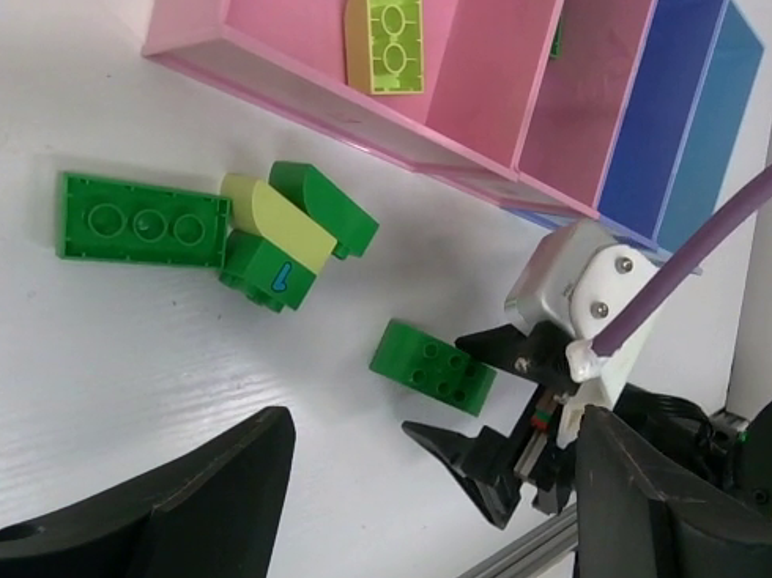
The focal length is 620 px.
To put the green brick at column 126, row 222 at the image centre by turning the camera, should the camera turn left or right? Answer: Left.
If the green brick at column 126, row 222 and the lego at column 301, row 183 traded places, would the green brick at column 126, row 222 end up to the right or left of the lego at column 301, row 183? Answer: Right.
